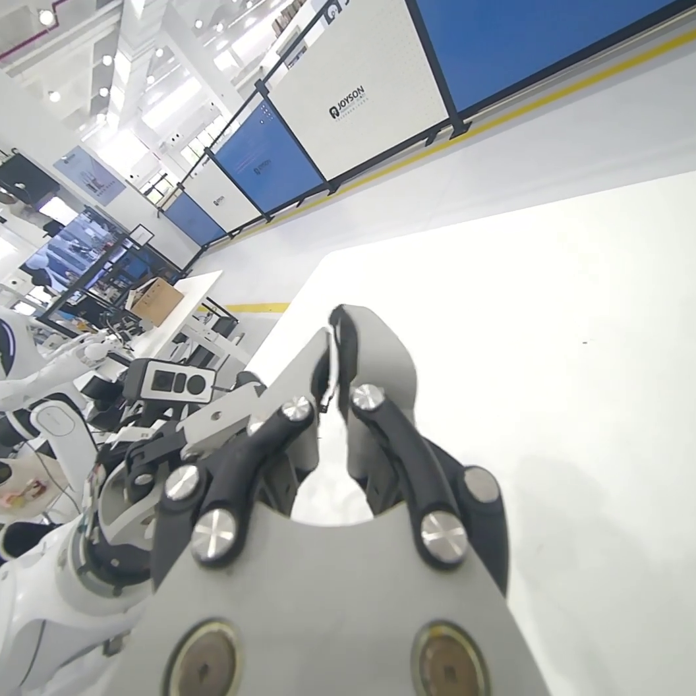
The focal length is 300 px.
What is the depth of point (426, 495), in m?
0.063
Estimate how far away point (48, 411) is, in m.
0.963
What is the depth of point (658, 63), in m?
1.390
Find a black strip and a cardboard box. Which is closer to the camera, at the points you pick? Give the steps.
Black strip: pixel (459, 126), depth ≈ 218.0 cm
Cardboard box: pixel (155, 298), depth ≈ 154.5 cm
Depths: 154.5 < 218.0
Closer to the camera: cardboard box
